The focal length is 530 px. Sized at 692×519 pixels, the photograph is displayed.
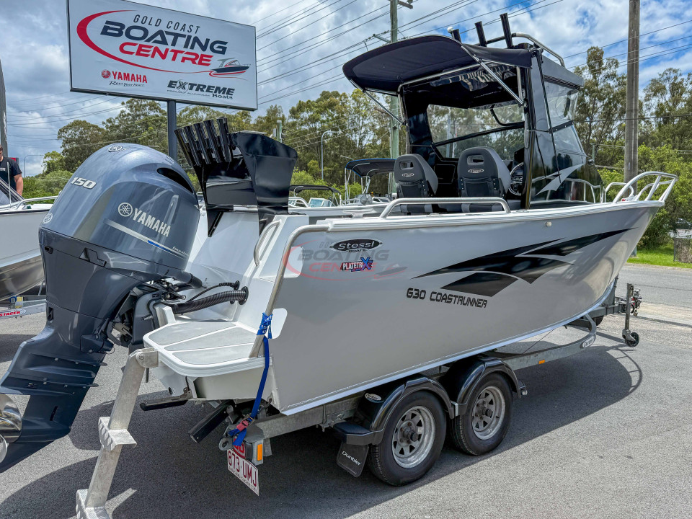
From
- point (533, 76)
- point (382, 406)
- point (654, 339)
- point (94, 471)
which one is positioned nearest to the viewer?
point (94, 471)

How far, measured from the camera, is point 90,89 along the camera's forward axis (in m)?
15.3

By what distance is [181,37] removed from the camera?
1650 centimetres

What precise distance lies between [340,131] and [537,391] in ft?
188

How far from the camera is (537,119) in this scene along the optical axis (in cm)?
459

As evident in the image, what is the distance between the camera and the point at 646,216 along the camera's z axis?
5041mm

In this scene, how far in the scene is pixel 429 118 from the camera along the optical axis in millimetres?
6008

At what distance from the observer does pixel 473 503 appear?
10.2 ft

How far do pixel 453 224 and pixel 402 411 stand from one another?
46.9 inches

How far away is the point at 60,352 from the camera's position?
3011mm

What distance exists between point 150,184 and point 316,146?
60.1 m

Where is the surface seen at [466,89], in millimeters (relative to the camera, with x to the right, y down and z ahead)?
(1271, -1797, 5563)

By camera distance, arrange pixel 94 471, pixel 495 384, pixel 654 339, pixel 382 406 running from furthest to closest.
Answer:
pixel 654 339 > pixel 495 384 > pixel 382 406 > pixel 94 471

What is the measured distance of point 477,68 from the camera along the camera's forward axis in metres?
5.02

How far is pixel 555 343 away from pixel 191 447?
4.41 metres

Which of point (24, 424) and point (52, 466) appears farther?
point (52, 466)

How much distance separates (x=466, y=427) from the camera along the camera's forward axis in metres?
3.62

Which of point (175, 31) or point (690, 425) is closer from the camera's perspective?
point (690, 425)

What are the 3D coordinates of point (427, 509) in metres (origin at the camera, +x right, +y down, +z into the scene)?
(0.47, 1.45, 3.04)

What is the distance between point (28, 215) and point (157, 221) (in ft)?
11.9

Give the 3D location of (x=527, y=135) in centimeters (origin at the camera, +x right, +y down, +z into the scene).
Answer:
(157, -107, 455)

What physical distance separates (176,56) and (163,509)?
16.0 meters

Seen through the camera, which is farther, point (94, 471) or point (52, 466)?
point (52, 466)
